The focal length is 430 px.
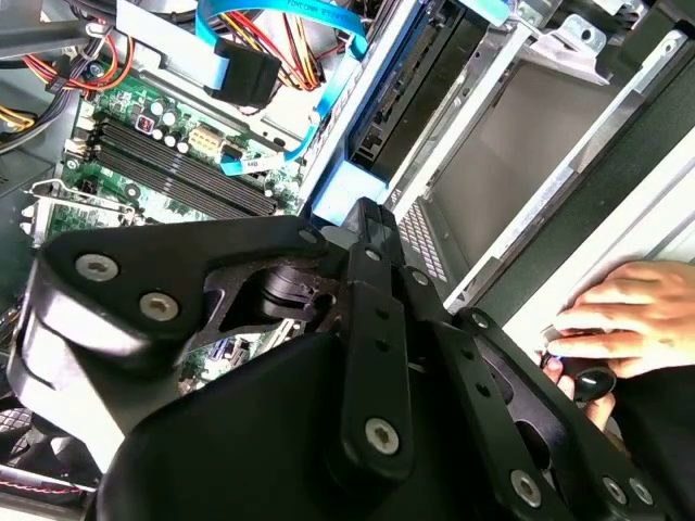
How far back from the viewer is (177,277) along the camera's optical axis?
7.8 cm

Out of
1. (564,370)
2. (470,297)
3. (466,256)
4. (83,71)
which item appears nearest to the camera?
(470,297)

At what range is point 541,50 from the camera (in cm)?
18.1

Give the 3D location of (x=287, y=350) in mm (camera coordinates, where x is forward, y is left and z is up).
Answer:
(82, 11, -18)

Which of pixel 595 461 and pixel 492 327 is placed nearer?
pixel 595 461

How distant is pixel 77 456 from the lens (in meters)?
0.292

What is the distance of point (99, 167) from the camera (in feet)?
1.021

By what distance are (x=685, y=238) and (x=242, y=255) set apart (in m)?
0.420

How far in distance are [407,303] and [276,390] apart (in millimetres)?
56

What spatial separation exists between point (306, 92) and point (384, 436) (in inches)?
10.56

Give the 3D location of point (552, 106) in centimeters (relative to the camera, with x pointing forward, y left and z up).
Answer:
(21.7, -10.5, 7.7)

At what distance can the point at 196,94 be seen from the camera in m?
0.294

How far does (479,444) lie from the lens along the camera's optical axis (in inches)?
2.91

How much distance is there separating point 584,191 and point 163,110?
0.260 meters

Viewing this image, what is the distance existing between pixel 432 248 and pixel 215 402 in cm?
20.8

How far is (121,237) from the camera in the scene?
0.079 metres

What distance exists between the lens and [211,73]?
103 mm

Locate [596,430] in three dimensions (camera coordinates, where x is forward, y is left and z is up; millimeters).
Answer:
(98, -58, -40)

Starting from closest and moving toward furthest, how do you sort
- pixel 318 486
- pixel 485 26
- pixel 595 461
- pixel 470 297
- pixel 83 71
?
pixel 318 486, pixel 595 461, pixel 485 26, pixel 470 297, pixel 83 71

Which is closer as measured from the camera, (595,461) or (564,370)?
(595,461)

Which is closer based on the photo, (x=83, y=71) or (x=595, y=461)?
(x=595, y=461)

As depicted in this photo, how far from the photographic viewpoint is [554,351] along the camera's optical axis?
39.9 centimetres

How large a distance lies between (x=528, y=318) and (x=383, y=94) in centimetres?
32.4
